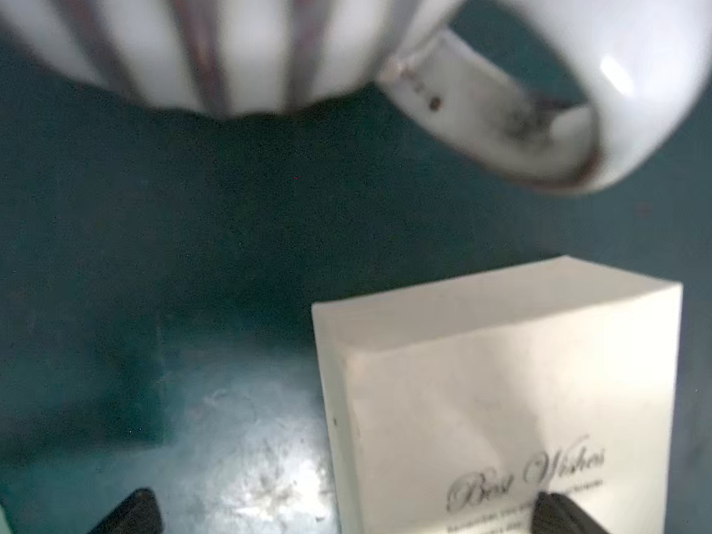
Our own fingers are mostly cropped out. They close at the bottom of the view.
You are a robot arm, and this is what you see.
[INFO] tool-frame move to the white box at x=501, y=439: right 3.1cm / up 2.2cm / forward 0.2cm
